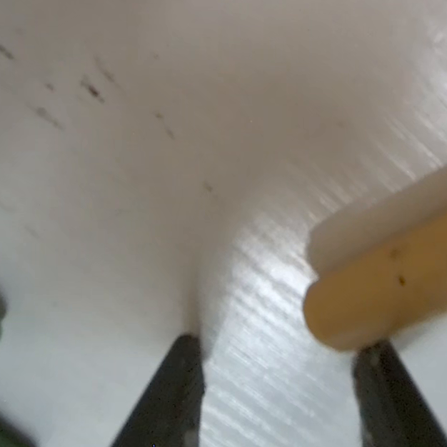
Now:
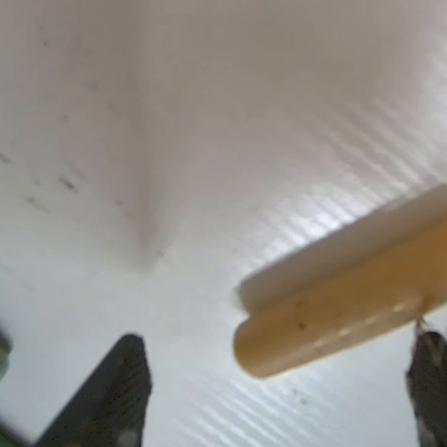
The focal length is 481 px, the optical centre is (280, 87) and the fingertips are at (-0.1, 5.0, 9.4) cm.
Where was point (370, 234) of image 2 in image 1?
out of view
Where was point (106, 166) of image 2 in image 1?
[143, 64]
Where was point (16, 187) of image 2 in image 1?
[22, 93]
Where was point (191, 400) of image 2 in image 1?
[232, 381]
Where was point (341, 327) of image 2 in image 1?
out of view
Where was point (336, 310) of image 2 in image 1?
out of view
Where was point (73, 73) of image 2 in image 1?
out of view
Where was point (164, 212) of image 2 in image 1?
[215, 131]
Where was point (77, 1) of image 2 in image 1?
out of view
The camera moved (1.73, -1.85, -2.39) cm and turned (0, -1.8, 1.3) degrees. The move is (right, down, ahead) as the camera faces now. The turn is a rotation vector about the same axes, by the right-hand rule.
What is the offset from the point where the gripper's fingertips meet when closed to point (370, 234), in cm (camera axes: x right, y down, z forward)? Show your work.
Match in image 1: out of view, so can't triangulate
Depth by eye ≈ 10.3 cm
Right of the camera ≈ 1.9 cm
Down from the camera ≈ 3.0 cm
Offset = (right, down, depth) - fingertips = (1.9, 3.0, 10.3) - (-0.1, 5.0, 9.4) = (2.0, -2.0, 0.9) cm
Would the fingertips close on that exact spot? no
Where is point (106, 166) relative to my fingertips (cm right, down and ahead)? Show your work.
Match in image 1: (143, 64)
Lens distortion: small
Corrected for the turn = (143, 64) rotated by (0, 1.8, -1.3) degrees = (159, 67)
Shift in y = 67 - 166 = -99 px
Pixels from centre = 67 - 87 = -20 px
Depth = (focal length × move down - pixels from centre × move ahead) / shift = (481 × (-1.85) - (-20) × (-2.39)) / (-99) = (-889.85 - 47.8) / (-99) = -937.65 / (-99) = 9.5 cm
Right of the camera = (x - centre x) × depth / focal length = (106 - 280) × 9.5 / 481 = -3.4 cm
Down from the camera = (y - centre y) × depth / focal length = (166 - 87) × 9.5 / 481 = 1.6 cm
Offset = (right, down, depth) - fingertips = (-3.4, 1.6, 9.5) - (-0.1, 5.0, 9.4) = (-3.3, -3.4, 0.1) cm
Would the fingertips close on that exact spot? no
